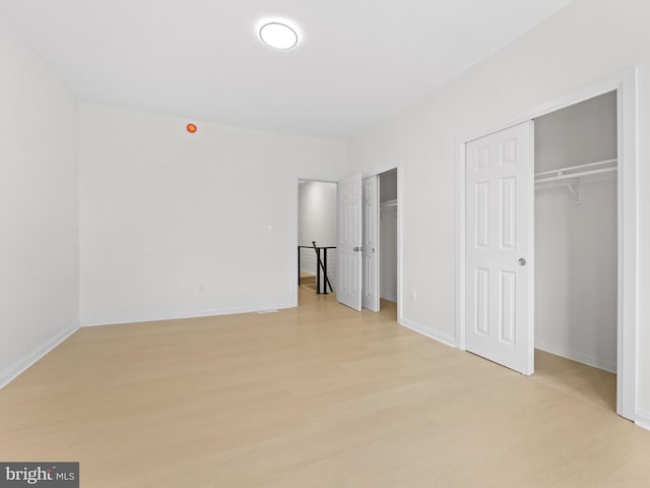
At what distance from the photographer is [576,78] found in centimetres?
202

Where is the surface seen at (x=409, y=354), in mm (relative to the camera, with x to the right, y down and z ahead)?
(775, 1007, 2793)

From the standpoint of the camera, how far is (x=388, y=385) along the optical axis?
86.1 inches

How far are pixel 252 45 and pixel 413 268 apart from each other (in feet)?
8.91

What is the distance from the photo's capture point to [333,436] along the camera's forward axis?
1.62 meters

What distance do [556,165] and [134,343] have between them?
14.4 ft

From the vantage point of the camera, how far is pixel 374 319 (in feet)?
13.1

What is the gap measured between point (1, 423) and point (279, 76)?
3.24m

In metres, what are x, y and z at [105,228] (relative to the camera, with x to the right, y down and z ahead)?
(-2.70, -0.19, 3.76)

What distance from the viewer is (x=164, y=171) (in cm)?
402

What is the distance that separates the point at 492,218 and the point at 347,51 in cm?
187

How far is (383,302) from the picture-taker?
5074 millimetres

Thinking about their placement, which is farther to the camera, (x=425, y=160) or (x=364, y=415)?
(x=425, y=160)

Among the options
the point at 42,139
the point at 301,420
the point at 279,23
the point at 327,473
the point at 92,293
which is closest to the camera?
the point at 327,473

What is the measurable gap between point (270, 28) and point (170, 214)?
2.70m

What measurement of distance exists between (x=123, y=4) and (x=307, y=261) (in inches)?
266

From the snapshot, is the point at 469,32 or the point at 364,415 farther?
the point at 469,32

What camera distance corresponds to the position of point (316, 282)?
22.6 feet

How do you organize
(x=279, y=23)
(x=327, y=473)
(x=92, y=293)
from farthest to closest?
1. (x=92, y=293)
2. (x=279, y=23)
3. (x=327, y=473)

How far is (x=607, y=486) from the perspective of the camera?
129 centimetres

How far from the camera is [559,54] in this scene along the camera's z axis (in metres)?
2.10

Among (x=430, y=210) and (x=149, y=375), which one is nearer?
(x=149, y=375)

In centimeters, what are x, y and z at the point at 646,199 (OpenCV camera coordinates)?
(175, -24, 167)
